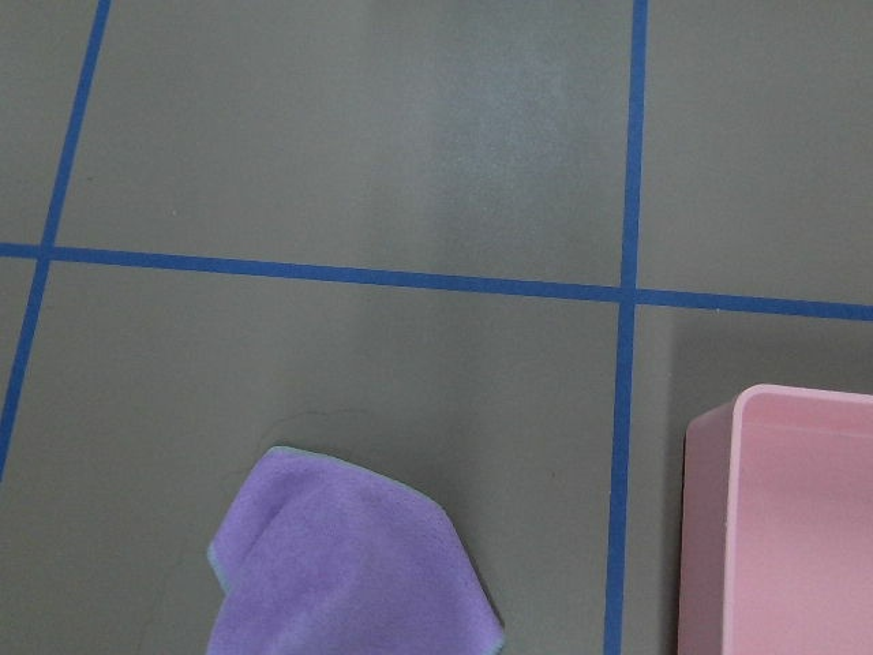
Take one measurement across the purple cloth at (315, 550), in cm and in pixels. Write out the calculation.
True size ≈ 15.5 cm
Endpoints: (209, 550), (464, 550)
Size in the image = 464 - 209 = 255 px
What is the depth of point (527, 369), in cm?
40.0
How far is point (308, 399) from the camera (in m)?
0.41
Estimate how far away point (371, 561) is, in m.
0.35
